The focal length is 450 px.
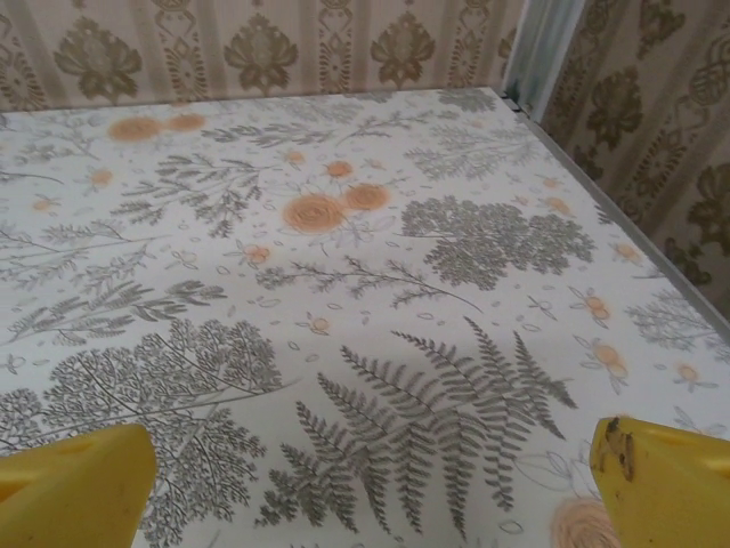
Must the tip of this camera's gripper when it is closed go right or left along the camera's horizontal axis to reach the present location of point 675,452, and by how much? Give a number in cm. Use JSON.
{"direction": "right", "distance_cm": 5.0}

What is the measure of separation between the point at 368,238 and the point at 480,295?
0.080 m

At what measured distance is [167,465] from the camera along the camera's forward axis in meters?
0.187

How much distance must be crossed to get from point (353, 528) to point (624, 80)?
0.412 m

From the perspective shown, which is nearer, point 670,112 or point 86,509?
point 86,509

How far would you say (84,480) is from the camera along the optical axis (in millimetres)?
73

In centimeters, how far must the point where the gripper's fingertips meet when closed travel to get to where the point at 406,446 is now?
11.5

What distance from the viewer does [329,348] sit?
232mm

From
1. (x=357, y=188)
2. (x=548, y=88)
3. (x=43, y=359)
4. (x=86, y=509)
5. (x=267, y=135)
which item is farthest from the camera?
(x=548, y=88)

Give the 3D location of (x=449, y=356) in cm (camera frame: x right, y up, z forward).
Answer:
(4.3, -4.4, 23.4)

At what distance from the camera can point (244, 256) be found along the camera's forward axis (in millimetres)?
273

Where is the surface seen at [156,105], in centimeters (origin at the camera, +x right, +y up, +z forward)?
(-18.6, 14.8, 38.9)

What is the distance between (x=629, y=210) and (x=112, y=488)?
0.438 metres

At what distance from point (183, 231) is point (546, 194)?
10.33 inches

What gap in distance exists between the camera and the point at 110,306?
0.790ft

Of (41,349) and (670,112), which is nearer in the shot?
(41,349)

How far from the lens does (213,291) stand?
25.3cm

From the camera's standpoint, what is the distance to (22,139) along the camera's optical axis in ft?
1.118

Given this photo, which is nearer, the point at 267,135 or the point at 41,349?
the point at 41,349

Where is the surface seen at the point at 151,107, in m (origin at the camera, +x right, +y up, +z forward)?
(-0.190, 0.144, 0.385)

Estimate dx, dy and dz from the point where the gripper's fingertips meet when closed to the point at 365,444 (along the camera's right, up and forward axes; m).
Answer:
(-0.002, -0.041, 0.106)

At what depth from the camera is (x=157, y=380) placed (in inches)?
8.40

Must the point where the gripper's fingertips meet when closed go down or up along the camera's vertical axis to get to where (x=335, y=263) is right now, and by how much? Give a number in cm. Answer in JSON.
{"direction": "up", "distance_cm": 4.2}

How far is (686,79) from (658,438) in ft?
1.177

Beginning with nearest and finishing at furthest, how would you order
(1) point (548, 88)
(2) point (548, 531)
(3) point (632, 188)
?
(2) point (548, 531) < (3) point (632, 188) < (1) point (548, 88)

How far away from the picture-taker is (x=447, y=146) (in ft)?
1.232

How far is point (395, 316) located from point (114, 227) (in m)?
0.188
